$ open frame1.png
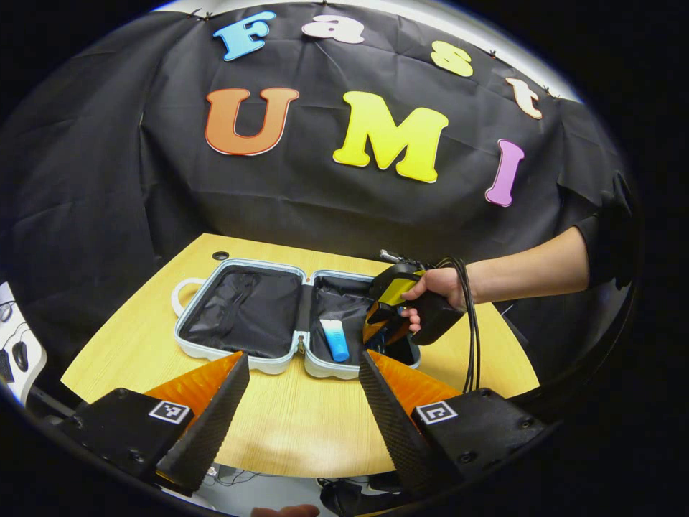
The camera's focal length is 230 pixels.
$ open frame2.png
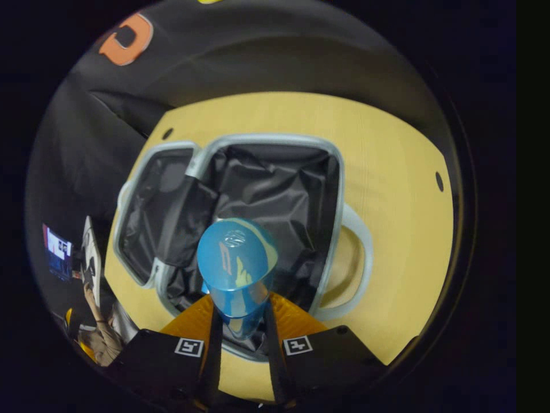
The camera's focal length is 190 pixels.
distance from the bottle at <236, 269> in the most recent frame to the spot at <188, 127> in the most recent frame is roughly 19.6 inches
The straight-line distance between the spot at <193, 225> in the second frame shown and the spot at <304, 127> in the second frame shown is 11.3 inches.
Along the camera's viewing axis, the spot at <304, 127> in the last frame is 12.5 inches out.
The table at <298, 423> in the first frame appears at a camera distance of 10.6 inches.
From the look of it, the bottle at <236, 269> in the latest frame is 2.7 inches from the camera.
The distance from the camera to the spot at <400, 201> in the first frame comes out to 28.0 inches.
